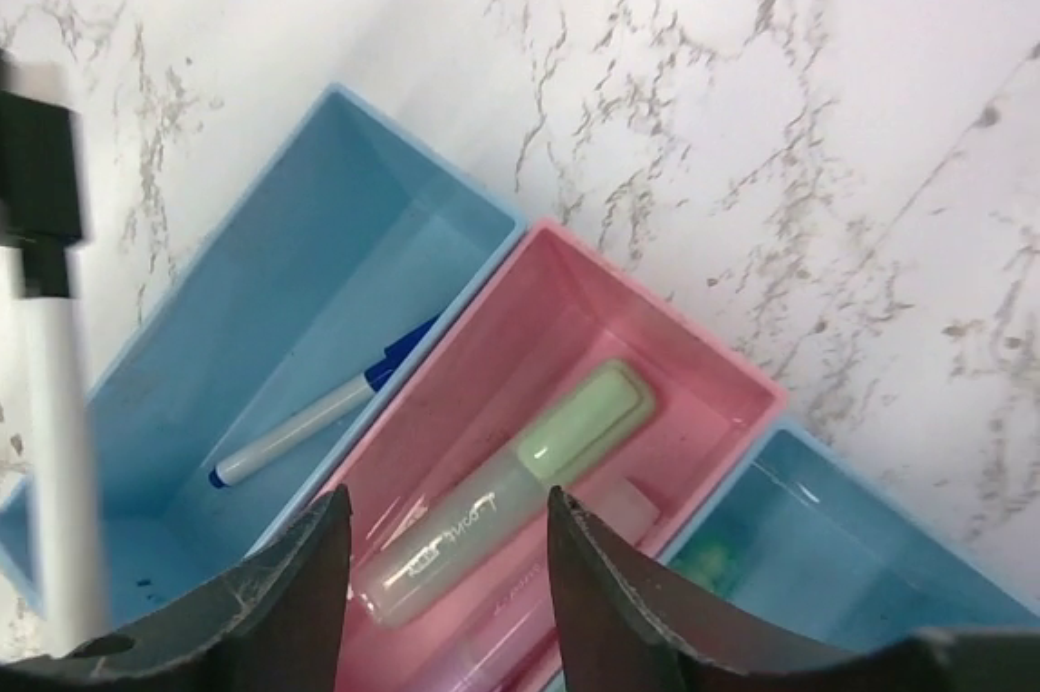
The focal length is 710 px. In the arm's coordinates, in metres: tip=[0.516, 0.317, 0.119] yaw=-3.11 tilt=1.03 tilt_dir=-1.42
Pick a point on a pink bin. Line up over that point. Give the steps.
Pink bin: at (555, 314)
Where the gripper would land: (502, 513)
Error right in the image ≈ 0.019 m
Error up in the image ≈ 0.063 m
Image right, in the arm's axes = (cos(yaw), sin(yaw)) = (cos(-3.11), sin(-3.11)) = (-1.000, -0.032)
Image up, in the arm's axes = (-sin(yaw), cos(yaw)) = (0.032, -1.000)
Move = error right × image right + error up × image up = 0.019 × (-1.000, -0.032) + 0.063 × (0.032, -1.000) = (-0.017, -0.064) m
Goal = tip + move = (0.516, 0.317) + (-0.017, -0.064) = (0.499, 0.253) m
Distance to move = √((-0.017)² + (-0.064)²) = 0.066 m
Already lined up (within 0.02 m)? 0.066 ≥ 0.02, so no
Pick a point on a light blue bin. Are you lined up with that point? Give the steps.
Light blue bin: at (357, 238)
Where the gripper would land: (502, 513)
Error right in the image ≈ -0.049 m
Error up in the image ≈ 0.096 m
Image right, in the arm's axes = (cos(yaw), sin(yaw)) = (cos(-3.11), sin(-3.11)) = (-1.000, -0.032)
Image up, in the arm's axes = (-sin(yaw), cos(yaw)) = (0.032, -1.000)
Move = error right × image right + error up × image up = -0.049 × (-1.000, -0.032) + 0.096 × (0.032, -1.000) = (0.052, -0.094) m
Goal = tip + move = (0.516, 0.317) + (0.052, -0.094) = (0.568, 0.223) m
Distance to move = √(0.052² + (-0.094)²) = 0.107 m
Lined up (within 0.02 m)? 0.107 ≥ 0.02, so no
